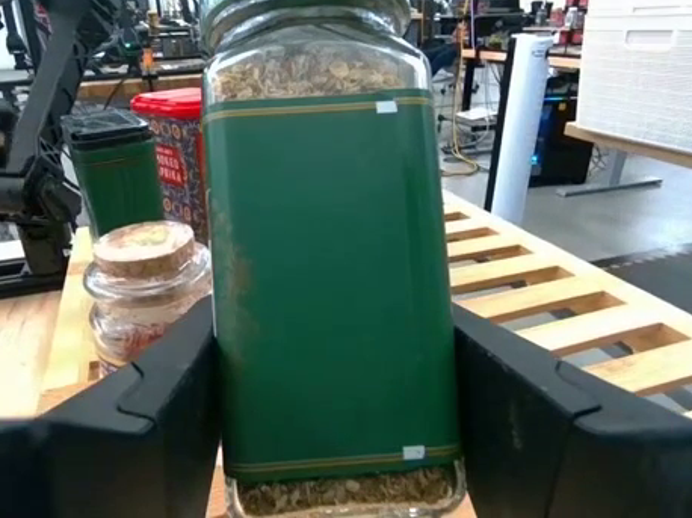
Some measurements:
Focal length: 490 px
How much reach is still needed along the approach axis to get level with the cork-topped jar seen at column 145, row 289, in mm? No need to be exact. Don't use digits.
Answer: thirty-two millimetres
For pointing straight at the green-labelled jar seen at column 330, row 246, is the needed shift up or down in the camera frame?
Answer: up
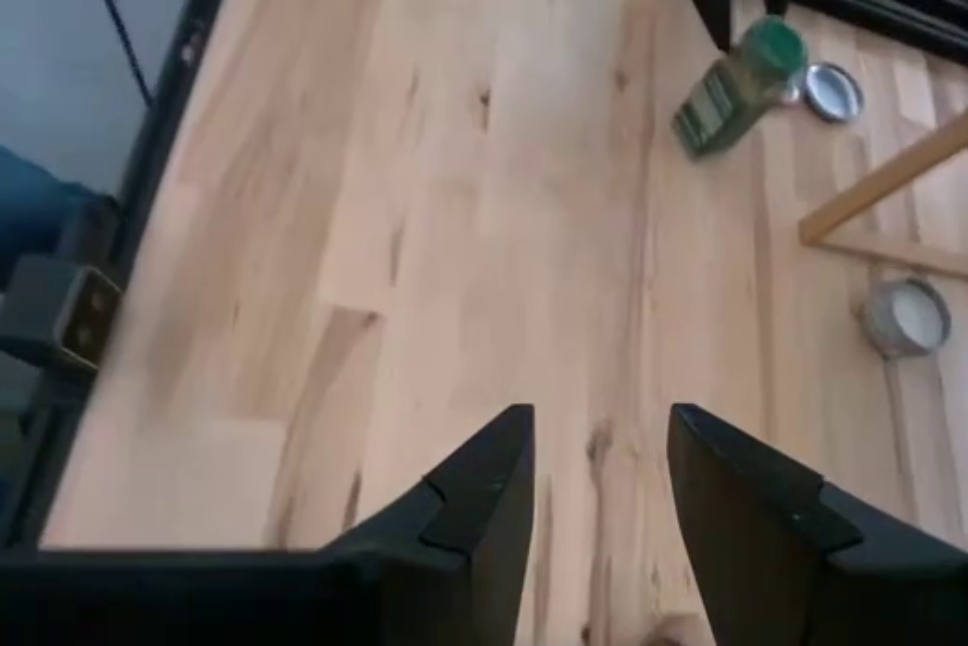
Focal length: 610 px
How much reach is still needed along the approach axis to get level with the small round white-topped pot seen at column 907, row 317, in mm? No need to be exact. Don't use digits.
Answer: three hundred thirty-three millimetres
